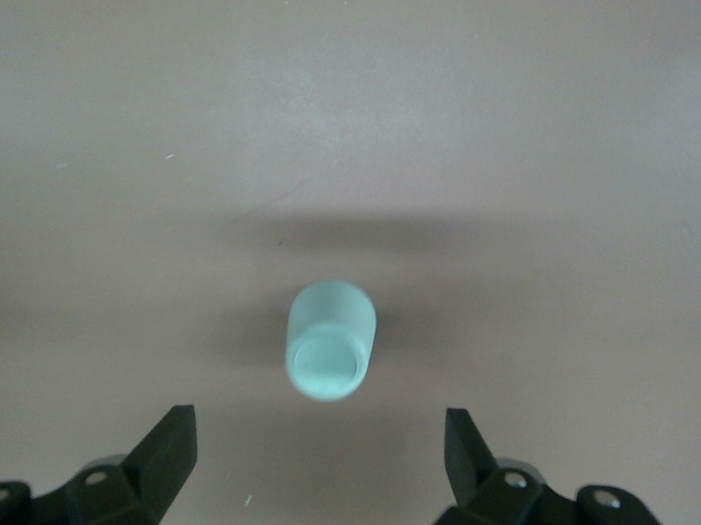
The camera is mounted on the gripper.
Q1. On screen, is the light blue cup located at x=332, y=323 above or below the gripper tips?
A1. above

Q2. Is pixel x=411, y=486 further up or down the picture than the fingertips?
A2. down

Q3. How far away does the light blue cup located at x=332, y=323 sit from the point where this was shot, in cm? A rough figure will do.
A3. 29 centimeters

